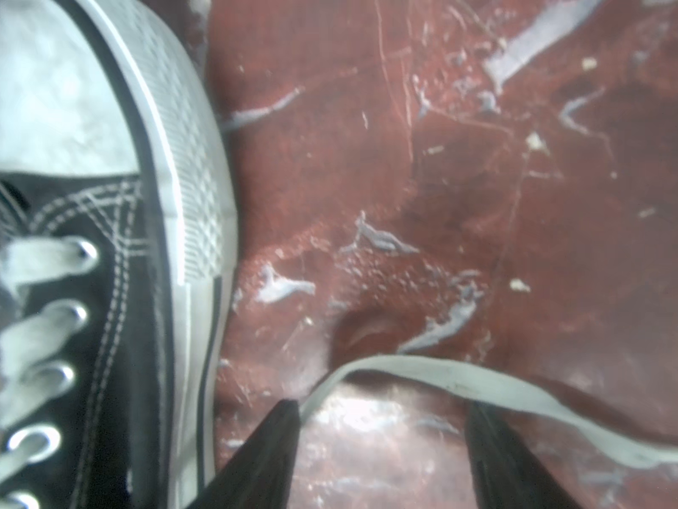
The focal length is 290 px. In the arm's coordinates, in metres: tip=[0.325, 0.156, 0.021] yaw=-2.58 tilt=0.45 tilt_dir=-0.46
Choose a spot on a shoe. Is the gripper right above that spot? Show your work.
Shoe: pixel (106, 174)
Going straight down, the gripper lands at: (389, 395)
Error right in the image ≈ -0.070 m
Error up in the image ≈ 0.071 m
Image right, in the arm's axes = (cos(yaw), sin(yaw)) = (cos(-2.58), sin(-2.58)) = (-0.846, -0.533)
Image up, in the arm's axes = (-sin(yaw), cos(yaw)) = (0.533, -0.846)
Move = error right · image right + error up · image up = -0.070 · (-0.846, -0.533) + 0.071 · (0.533, -0.846) = (0.097, -0.023) m
New position = tip + move = (0.325, 0.156) + (0.097, -0.023) = (0.422, 0.133) m
Length of the move = √(0.097² + (-0.023)²) = 0.100 m
Lined up (within 0.02 m)? 0.100 ≥ 0.02, so no
